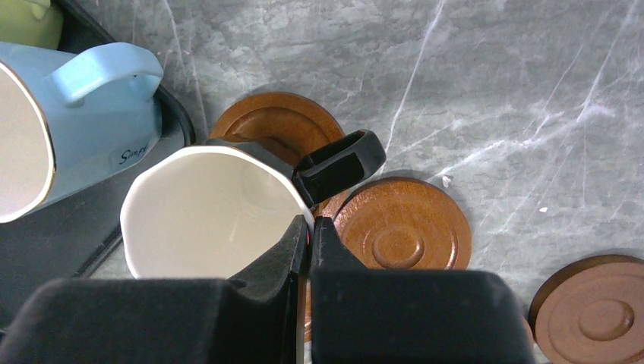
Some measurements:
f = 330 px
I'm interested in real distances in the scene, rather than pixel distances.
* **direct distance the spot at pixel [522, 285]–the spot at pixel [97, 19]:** 38.2cm
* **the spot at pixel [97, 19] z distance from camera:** 23.3cm
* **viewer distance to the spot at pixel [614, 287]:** 25.0cm
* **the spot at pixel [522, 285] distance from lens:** 26.6cm
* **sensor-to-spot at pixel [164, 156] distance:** 25.9cm
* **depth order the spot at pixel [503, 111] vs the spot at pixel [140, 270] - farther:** the spot at pixel [503, 111]
